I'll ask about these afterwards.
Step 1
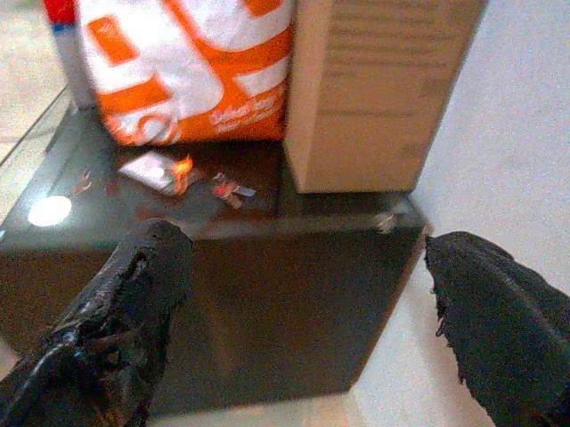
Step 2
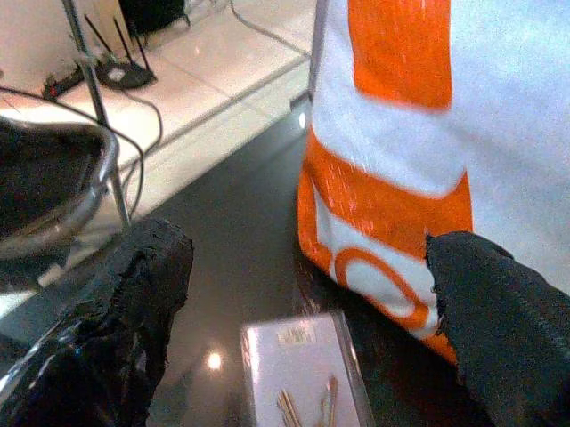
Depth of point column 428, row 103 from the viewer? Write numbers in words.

fourteen centimetres

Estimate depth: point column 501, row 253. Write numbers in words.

eight centimetres

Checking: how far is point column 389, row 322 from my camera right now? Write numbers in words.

twenty-three centimetres

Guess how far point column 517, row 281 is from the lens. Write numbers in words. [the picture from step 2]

seven centimetres

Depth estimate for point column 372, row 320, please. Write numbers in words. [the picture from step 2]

twenty-three centimetres

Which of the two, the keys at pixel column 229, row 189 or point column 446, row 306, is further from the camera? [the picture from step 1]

the keys at pixel column 229, row 189

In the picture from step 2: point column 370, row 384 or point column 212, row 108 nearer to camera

point column 370, row 384

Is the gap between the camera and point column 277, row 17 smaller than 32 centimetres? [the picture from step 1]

no

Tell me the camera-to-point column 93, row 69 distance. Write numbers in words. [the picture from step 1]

fifty-three centimetres

